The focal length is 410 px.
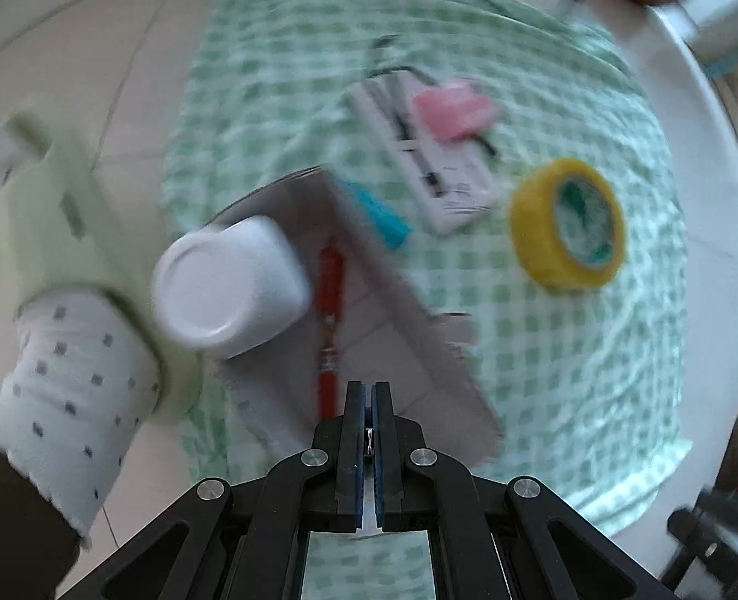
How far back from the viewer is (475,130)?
0.254m

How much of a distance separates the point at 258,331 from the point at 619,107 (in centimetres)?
51.4

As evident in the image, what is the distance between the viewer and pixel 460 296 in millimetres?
268

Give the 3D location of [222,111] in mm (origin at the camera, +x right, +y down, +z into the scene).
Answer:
(-125, -163, 242)

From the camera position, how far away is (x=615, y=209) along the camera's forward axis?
25.3 cm

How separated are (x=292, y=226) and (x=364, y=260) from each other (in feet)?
0.176

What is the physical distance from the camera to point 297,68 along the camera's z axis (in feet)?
0.822

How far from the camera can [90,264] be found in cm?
14.9

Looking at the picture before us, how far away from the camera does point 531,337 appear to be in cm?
27.8

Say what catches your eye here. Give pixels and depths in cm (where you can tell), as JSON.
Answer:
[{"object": "red pen", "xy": [329, 318], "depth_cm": 24.4}, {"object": "tiled floor", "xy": [67, 34]}, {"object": "white cup", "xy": [228, 298], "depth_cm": 10.3}, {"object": "teal marker", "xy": [378, 214]}, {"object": "grey cardboard box", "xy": [395, 307]}, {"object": "green checked cloth", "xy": [558, 350], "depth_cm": 28.3}]

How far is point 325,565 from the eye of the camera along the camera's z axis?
235mm

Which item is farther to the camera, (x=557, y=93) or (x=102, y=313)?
(x=557, y=93)

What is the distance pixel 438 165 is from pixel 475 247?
0.074m

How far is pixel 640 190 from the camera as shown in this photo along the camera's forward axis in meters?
0.316

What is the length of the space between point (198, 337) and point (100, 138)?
0.296 m

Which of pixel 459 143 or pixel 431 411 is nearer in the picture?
pixel 431 411

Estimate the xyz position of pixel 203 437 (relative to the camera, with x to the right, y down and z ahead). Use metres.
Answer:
(-0.131, 0.108, 0.233)

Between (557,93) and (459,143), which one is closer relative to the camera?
(459,143)
